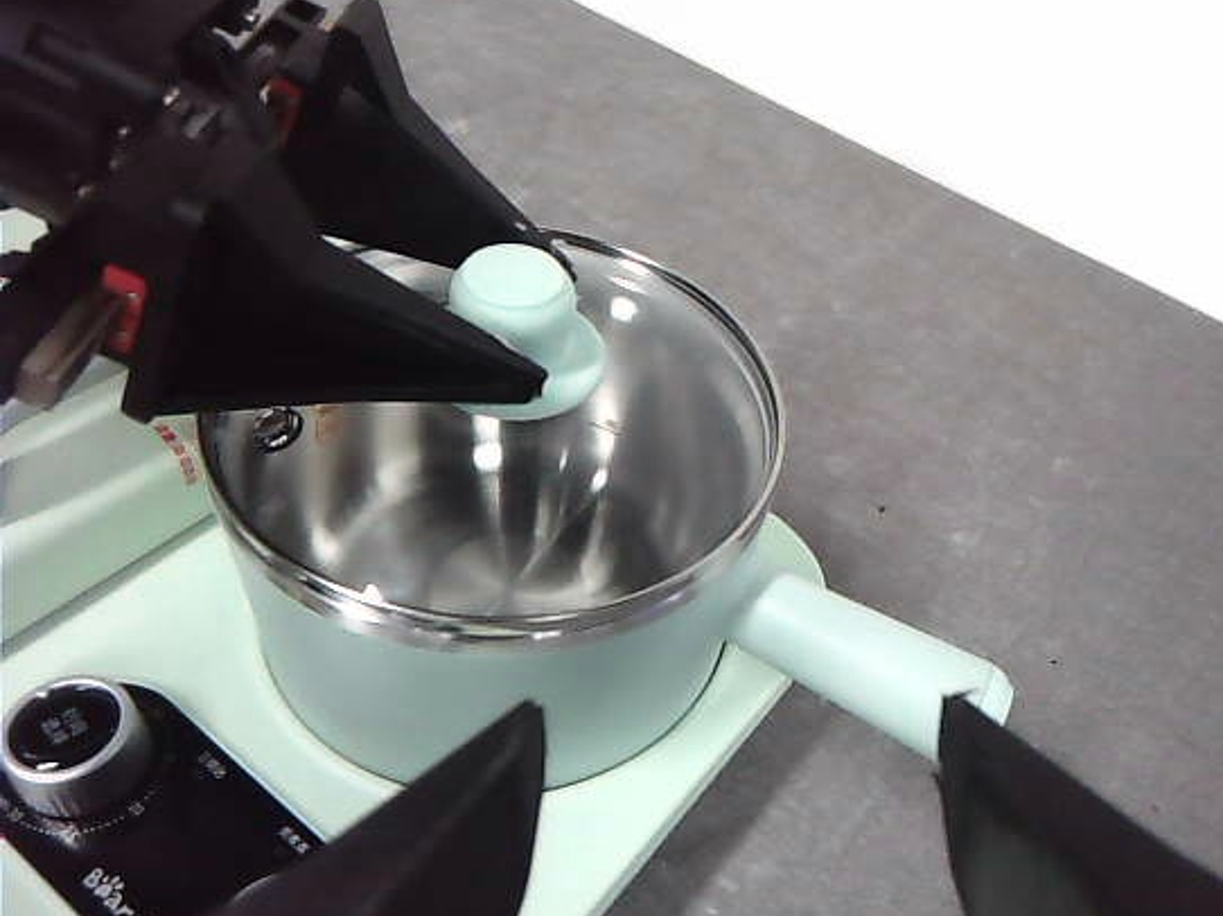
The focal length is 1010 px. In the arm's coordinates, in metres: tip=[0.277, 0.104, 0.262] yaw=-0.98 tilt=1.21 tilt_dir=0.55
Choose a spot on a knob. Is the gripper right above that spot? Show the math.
Knob: pixel (77, 738)
Where the gripper would land: below the picture
Error right in the picture ≈ -0.157 m
Error up in the picture ≈ 0.082 m
Picture right, in the arm's axes = (cos(yaw), sin(yaw)) = (cos(-0.98), sin(-0.98)) = (0.557, -0.830)
Picture up, in the arm's axes = (-sin(yaw), cos(yaw)) = (0.830, 0.557)
Move = error right × picture right + error up × picture up = -0.157 × (0.557, -0.830) + 0.082 × (0.830, 0.557) = (-0.019, 0.176) m
Goal = tip + move = (0.277, 0.104) + (-0.019, 0.176) = (0.258, 0.280) m
Distance to move = √((-0.019)² + 0.176²) = 0.177 m
Lined up (within 0.02 m)? 0.177 ≥ 0.02, so no
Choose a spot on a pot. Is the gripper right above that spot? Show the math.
Pot: pixel (454, 565)
Where the gripper would land: below the picture
Error right in the picture ≈ -0.066 m
Error up in the picture ≈ 0.124 m
Picture right, in the arm's axes = (cos(yaw), sin(yaw)) = (cos(-0.98), sin(-0.98)) = (0.557, -0.830)
Picture up, in the arm's axes = (-sin(yaw), cos(yaw)) = (0.830, 0.557)
Move = error right × picture right + error up × picture up = -0.066 × (0.557, -0.830) + 0.124 × (0.830, 0.557) = (0.066, 0.124) m
Goal = tip + move = (0.277, 0.104) + (0.066, 0.124) = (0.343, 0.228) m
Distance to move = √(0.066² + 0.124²) = 0.140 m
Lined up (within 0.02 m)? 0.140 ≥ 0.02, so no
